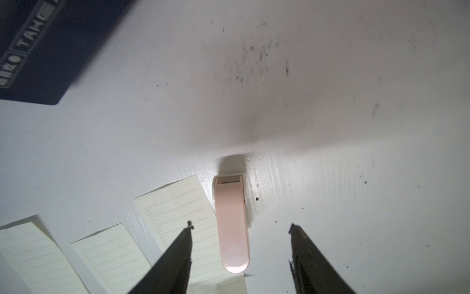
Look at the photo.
The along-axis distance from the fingertips to the pink stapler works out to 0.025 meters.
The left-right offset of the pink stapler with respect to the end effector is 0.006 meters to the left.
